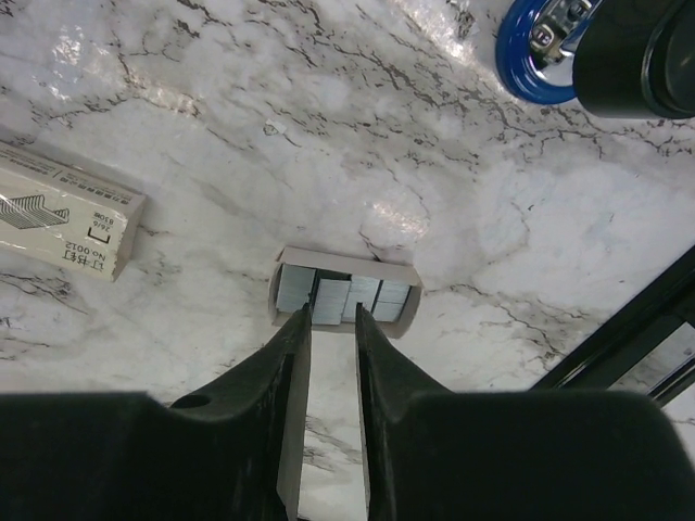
Query: Please determine how far apart pixel x=47, y=366 and pixel x=36, y=390 are. In cm, please. Leave out the unit.
Result: 1.9
Query: Please determine how far apart pixel x=304, y=155 and pixel x=508, y=272 are. In cm, please. Leave out the unit.
Result: 10.0
Query: Please determine how far apart pixel x=529, y=48 and pixel x=379, y=152 are. In cm, please. Leave out the unit.
Result: 5.6
